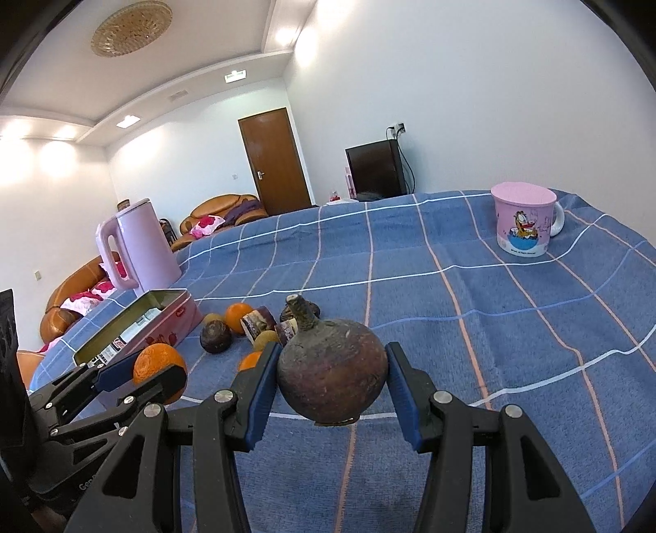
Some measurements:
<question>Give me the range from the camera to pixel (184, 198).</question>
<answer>Somewhere near 3.62 metres.</answer>
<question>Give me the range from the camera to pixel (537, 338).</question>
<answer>Somewhere near 0.15 metres.</answer>
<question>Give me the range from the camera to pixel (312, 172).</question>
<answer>Somewhere near 3.88 metres.</answer>
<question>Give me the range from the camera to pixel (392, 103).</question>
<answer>Somewhere near 1.37 metres.</answer>
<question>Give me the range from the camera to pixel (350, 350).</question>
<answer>Somewhere near 0.09 metres.</answer>
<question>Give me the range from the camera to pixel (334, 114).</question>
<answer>Somewhere near 2.25 metres.</answer>
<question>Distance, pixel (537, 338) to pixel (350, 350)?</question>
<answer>~0.18 metres</answer>
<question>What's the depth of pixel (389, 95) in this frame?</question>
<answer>Maybe 1.35 metres.</answer>
